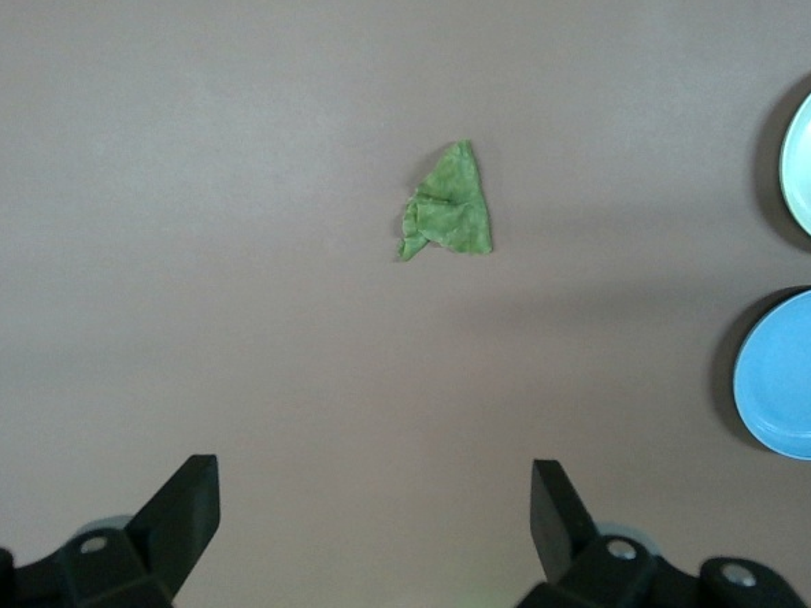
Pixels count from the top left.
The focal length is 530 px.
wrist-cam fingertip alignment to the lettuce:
Right: 5 centimeters and up: 11 centimeters
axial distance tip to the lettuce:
39 centimeters
